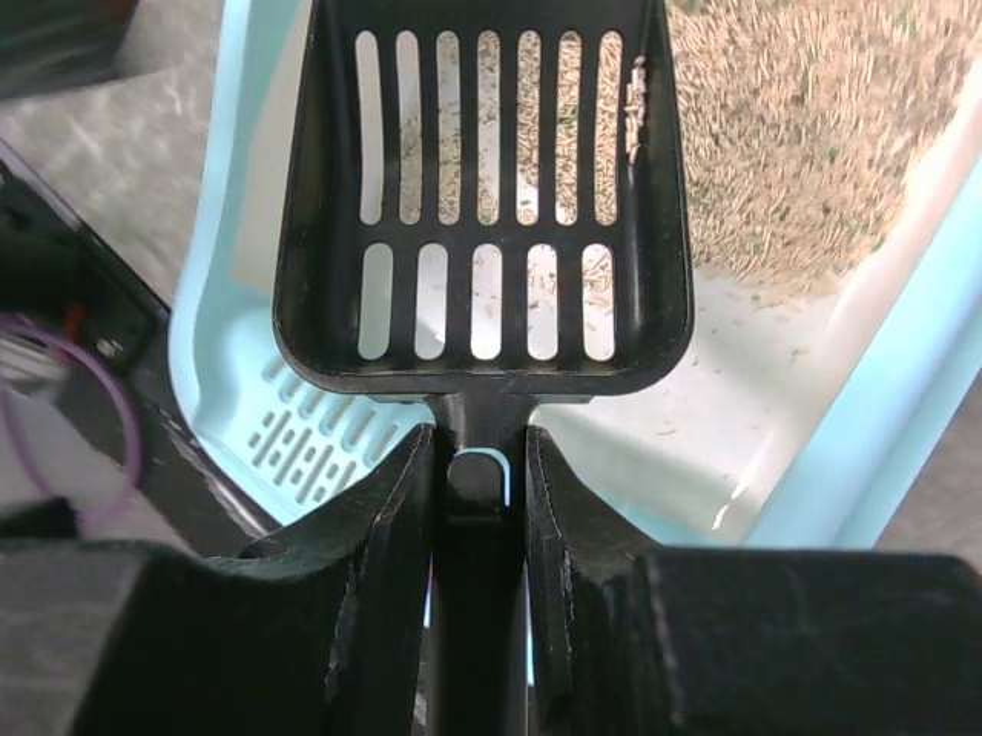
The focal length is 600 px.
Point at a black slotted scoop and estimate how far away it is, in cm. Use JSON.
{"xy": [484, 200], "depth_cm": 17.3}
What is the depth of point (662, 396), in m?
0.328
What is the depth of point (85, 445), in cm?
46.1
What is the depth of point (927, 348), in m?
0.174
